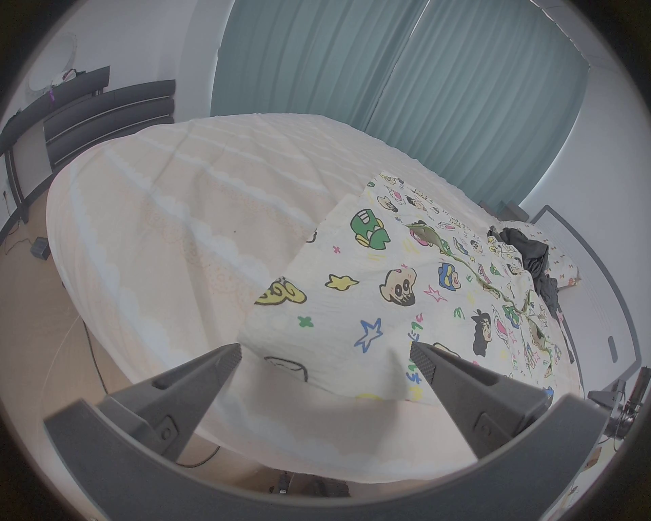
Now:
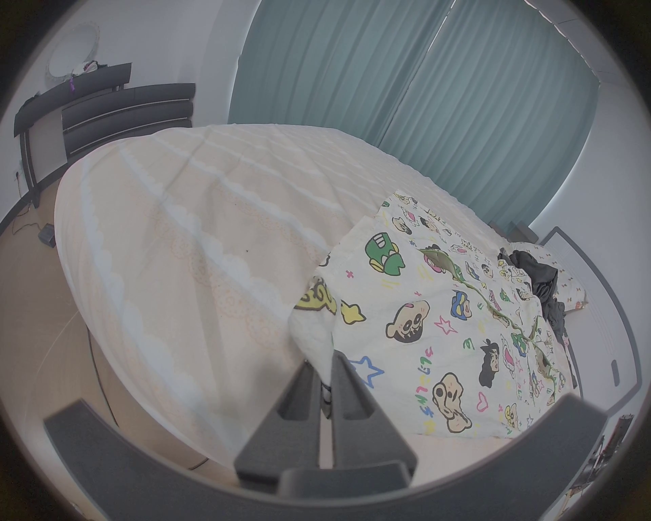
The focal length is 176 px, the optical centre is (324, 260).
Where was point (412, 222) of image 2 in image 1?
[398, 201]
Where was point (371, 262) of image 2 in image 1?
[357, 237]
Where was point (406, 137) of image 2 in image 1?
[392, 121]
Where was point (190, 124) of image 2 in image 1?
[172, 120]
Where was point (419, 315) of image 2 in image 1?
[407, 281]
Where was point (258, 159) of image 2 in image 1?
[242, 148]
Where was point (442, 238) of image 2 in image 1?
[429, 215]
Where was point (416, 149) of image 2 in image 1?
[402, 132]
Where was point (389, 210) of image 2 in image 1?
[374, 190]
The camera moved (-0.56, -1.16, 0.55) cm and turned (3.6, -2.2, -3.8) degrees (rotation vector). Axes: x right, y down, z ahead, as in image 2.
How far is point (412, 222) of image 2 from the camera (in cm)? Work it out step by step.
In image 1: (398, 201)
Lens distortion: too large to triangulate
Depth by eye ≈ 30.2 cm
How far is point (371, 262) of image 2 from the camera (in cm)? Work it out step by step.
In image 1: (357, 237)
Lens distortion: small
With the camera's turn undone = (357, 237) rotated by (-3.6, 2.2, 3.8) degrees = (365, 250)
Disparity in y = 250 - 262 = -12 px
Pixels from centre = 250 - 260 = -10 px
Depth = (focal length × move down - pixels from centre × move ahead) / disparity = (176 × (-1.16) - (-10) × 0.55) / (-12) = (-204.16 - (-5.5)) / (-12) = -198.66 / (-12) = 16.6 cm
